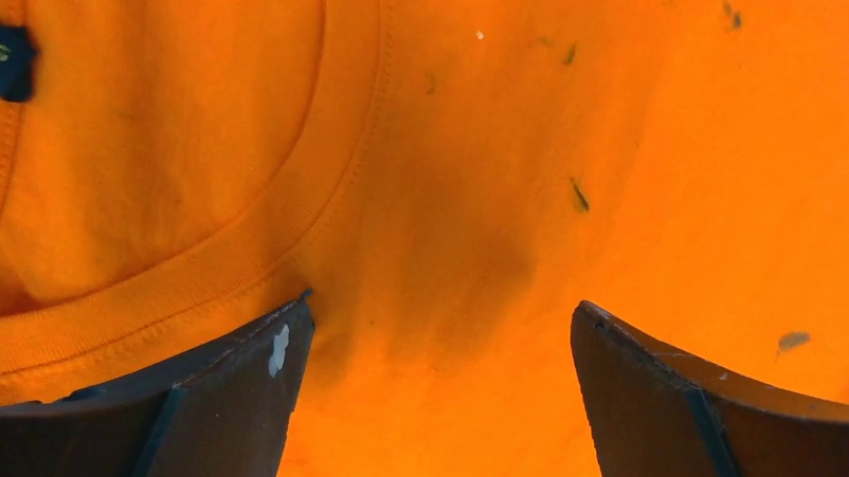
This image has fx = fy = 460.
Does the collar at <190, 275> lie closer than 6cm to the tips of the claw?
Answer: No.
